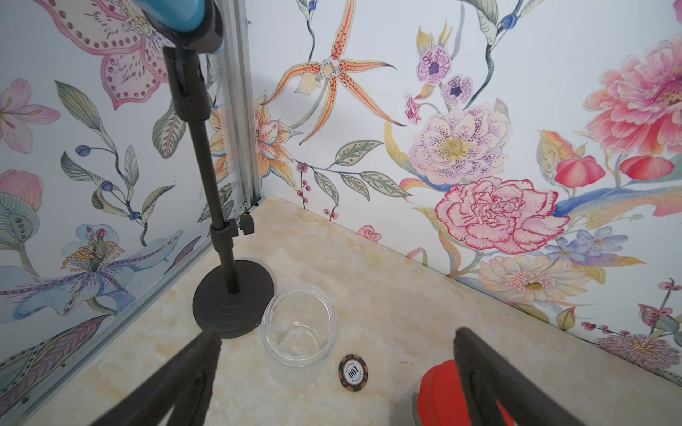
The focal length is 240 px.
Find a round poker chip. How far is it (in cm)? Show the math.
Pixel: (352, 372)
Endpoints: (338, 374), (367, 371)
Size in pixels = sqrt((367 - 338)^2 + (374 - 371)^2) = 29 px
Real size: about 4.0 cm
Distance from the camera = focal length * real size / size in pixels = 240 * 4.0 / 29 = 33.1 cm
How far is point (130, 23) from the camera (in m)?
0.257
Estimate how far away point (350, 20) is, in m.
0.303
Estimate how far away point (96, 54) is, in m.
0.242
